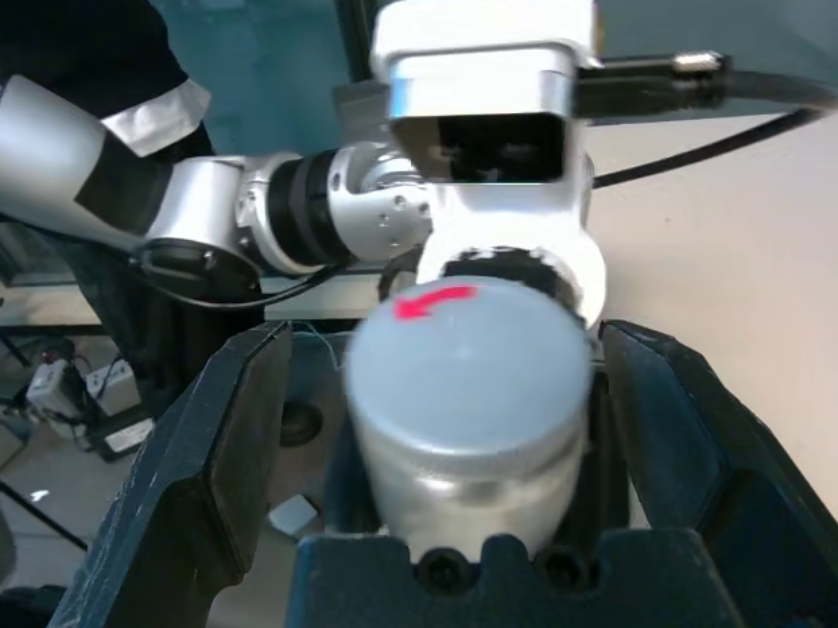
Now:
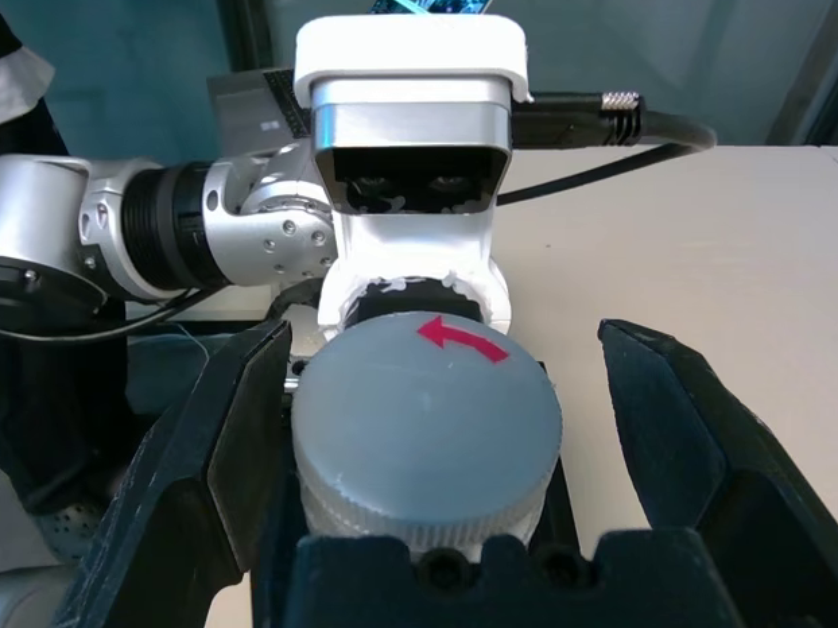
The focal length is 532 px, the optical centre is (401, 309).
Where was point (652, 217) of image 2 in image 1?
[796, 192]
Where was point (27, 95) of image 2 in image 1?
[192, 118]
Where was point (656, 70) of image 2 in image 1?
[807, 36]
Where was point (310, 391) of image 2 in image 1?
moved
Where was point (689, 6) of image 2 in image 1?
out of view
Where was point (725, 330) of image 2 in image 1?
out of view
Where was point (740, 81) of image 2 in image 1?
out of view
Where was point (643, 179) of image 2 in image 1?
[785, 153]
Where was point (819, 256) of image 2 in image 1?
out of view
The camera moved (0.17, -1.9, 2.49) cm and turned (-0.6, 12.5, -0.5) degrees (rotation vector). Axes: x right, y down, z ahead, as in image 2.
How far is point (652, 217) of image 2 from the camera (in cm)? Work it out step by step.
In image 1: (796, 192)
Lens distortion: small
Corrected for the turn = (796, 192) rotated by (0.6, -12.5, 0.5) degrees = (640, 203)
Disparity in y = 203 - 217 = -14 px
Pixels from centre = 203 - 309 = -106 px
Depth = (focal length * move down - pixels from centre * move ahead) / disparity = (532 * (-1.9) - (-106) * 2.49) / (-14) = (-1010.8 - (-263.94)) / (-14) = -746.86 / (-14) = 53.3 cm
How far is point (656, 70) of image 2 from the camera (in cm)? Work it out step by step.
In image 1: (807, 36)
Lens distortion: small
Corrected for the turn = (807, 36) rotated by (0.6, -12.5, 0.5) degrees = (651, 66)
Disparity in x = 651 - 656 = -5 px, too small to triangulate
Estimated depth ~ 117.6 cm
